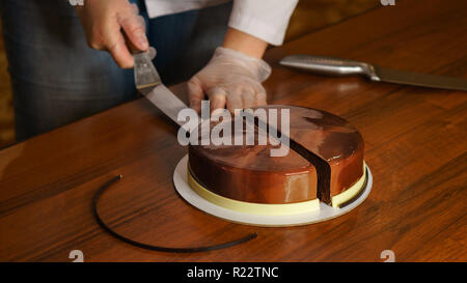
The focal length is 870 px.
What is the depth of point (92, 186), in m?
0.95
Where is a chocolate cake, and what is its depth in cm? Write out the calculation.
Location: (286, 169)
Endpoints: (193, 177), (363, 146)
Span in pixels = sqrt((363 - 193)**2 + (177 - 146)**2) = 173 px
Real span ~ 17.8 cm
Depth = focal length * real span / span in pixels = 870 * 17.8 / 173 = 89.5 cm
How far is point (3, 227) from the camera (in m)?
0.89
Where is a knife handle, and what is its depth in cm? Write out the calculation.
Location: (330, 65)
Endpoints: (281, 60), (375, 72)
Span in pixels = sqrt((375 - 281)**2 + (72 - 60)**2) = 95 px
Real span ~ 12.9 cm
Depth = focal length * real span / span in pixels = 870 * 12.9 / 95 = 118.1 cm
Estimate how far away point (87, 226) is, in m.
0.89
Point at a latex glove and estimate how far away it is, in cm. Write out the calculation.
Location: (229, 81)
Endpoints: (188, 90), (270, 73)
Span in pixels = sqrt((270 - 188)**2 + (90 - 73)**2) = 84 px
Real span ~ 11.2 cm
Depth = focal length * real span / span in pixels = 870 * 11.2 / 84 = 116.0 cm
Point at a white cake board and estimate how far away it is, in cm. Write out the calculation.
Location: (261, 219)
Endpoints: (180, 194), (356, 206)
Span in pixels = sqrt((356 - 180)**2 + (206 - 194)**2) = 176 px
Real span ~ 18.3 cm
Depth = focal length * real span / span in pixels = 870 * 18.3 / 176 = 90.5 cm
